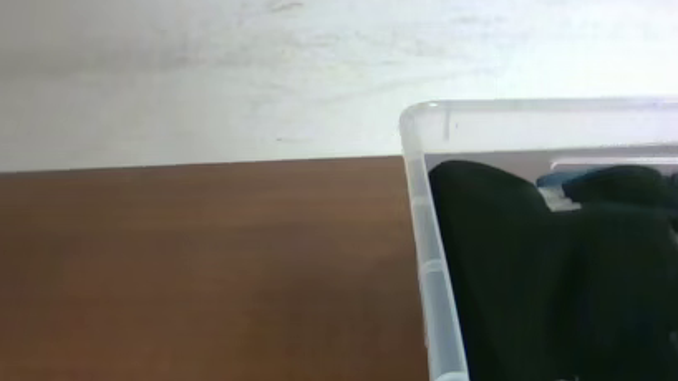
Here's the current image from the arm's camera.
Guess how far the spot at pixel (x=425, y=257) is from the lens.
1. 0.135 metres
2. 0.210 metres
2
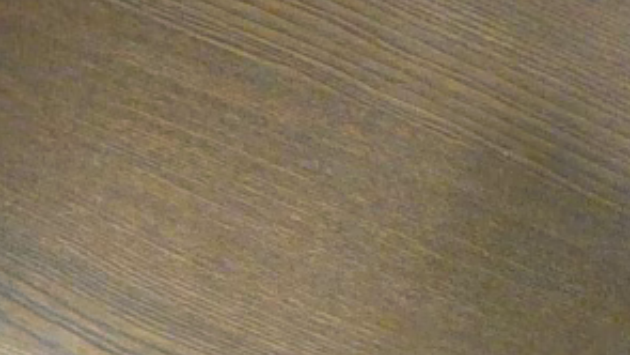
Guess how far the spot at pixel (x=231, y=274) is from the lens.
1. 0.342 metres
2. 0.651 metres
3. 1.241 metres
1
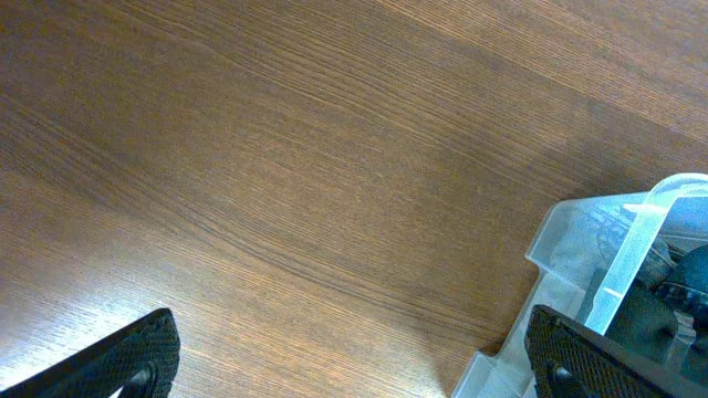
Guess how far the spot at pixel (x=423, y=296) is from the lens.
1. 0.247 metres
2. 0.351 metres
2
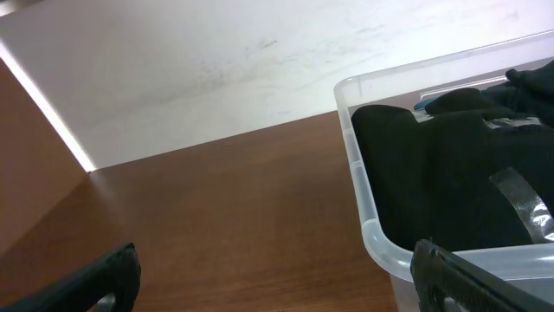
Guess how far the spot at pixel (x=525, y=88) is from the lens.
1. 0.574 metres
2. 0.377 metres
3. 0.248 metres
3
